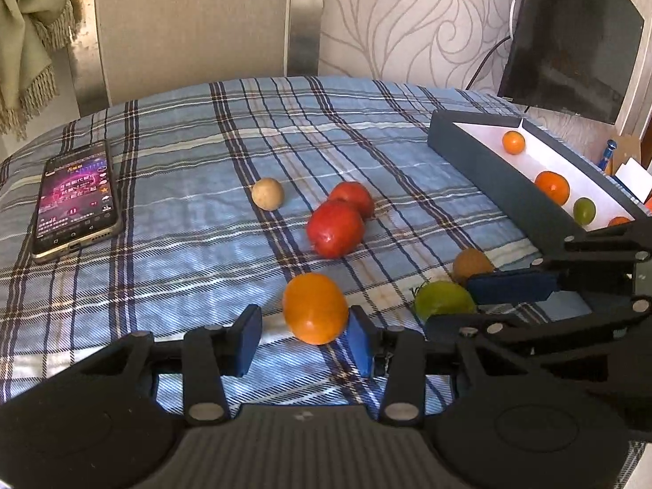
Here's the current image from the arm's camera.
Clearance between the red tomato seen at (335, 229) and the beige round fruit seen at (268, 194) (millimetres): 40
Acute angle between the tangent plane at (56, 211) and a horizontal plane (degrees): 1
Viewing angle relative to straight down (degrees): 46
